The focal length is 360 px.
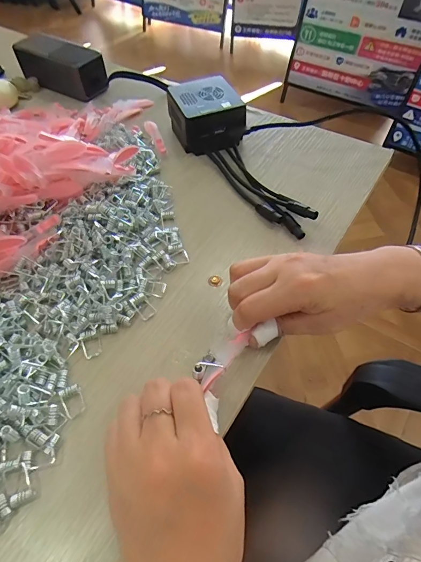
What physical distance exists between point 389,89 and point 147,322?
1.714 metres

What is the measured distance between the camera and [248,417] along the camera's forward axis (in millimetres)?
457

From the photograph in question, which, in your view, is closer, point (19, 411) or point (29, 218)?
point (19, 411)

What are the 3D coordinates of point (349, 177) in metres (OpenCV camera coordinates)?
(0.153, -0.114, 0.399)

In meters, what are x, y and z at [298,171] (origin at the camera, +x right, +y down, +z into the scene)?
(0.099, -0.123, 0.409)

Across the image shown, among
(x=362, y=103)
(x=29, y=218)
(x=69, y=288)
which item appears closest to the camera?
(x=69, y=288)

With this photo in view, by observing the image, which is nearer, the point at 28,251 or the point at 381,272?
the point at 381,272

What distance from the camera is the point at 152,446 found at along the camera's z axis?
0.192 metres

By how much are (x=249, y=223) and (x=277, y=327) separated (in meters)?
0.137

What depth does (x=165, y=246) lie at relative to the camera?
346mm

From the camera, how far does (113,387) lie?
0.271 metres

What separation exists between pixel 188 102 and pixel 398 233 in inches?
45.51

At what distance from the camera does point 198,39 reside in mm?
2312

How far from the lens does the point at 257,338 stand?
0.869 feet

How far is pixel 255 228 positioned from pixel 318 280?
0.418 ft

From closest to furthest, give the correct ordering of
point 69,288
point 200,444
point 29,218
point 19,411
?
1. point 200,444
2. point 19,411
3. point 69,288
4. point 29,218

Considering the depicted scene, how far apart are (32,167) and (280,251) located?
237mm

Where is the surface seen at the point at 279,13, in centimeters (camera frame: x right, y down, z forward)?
(37.6, -146.0, 198.1)

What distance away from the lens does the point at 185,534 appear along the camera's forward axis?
0.180 m

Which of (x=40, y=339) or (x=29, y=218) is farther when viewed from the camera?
(x=29, y=218)

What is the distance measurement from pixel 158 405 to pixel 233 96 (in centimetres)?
36.4

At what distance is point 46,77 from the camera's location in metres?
0.514

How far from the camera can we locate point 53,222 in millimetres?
344
